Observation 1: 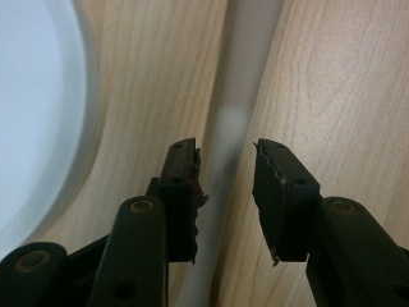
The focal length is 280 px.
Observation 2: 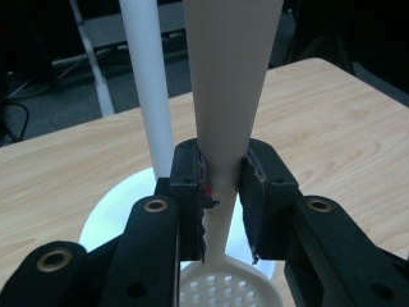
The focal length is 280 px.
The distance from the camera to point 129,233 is 62 mm.
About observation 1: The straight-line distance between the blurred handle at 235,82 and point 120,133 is 64 mm.
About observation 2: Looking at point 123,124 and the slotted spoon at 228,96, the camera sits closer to the slotted spoon at 228,96.
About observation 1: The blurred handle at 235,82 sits 139 mm from the camera.
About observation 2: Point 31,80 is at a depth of 1625 mm.
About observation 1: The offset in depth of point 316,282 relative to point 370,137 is -66 mm.
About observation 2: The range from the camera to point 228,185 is 104 mm.
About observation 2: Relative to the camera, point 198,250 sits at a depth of 83 mm.
